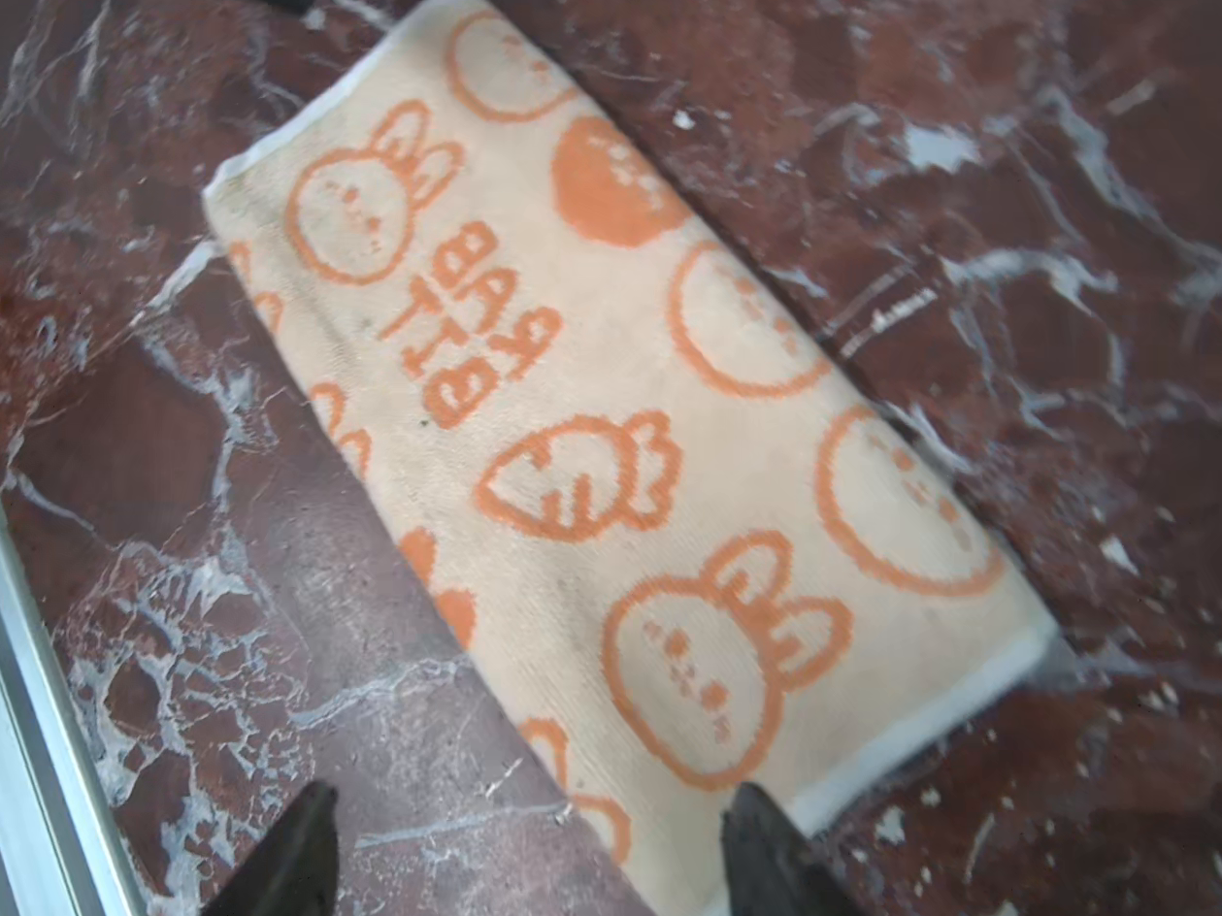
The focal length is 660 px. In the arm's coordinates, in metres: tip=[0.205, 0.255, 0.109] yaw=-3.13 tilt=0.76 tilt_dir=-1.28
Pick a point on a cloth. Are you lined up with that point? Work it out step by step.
Cloth: pixel (725, 595)
Where the gripper would land if lowered vertically: (598, 725)
Offset right in the image: about 0.034 m
Offset up in the image: about 0.031 m
Image right, in the arm's axes = (cos(yaw), sin(yaw)) = (cos(-3.13), sin(-3.13)) = (-1.000, -0.012)
Image up, in the arm's axes = (-sin(yaw), cos(yaw)) = (0.012, -1.000)
Move = offset right * image right + offset up * image up = 0.034 * (-1.000, -0.012) + 0.031 * (0.012, -1.000) = (-0.034, -0.031) m
New position = tip + move = (0.205, 0.255) + (-0.034, -0.031) = (0.171, 0.224) m
Length of the move = sqrt((-0.034)^2 + (-0.031)^2) = 0.046 m
Lined up (within 0.02 m)? 0.046 >= 0.02, so no
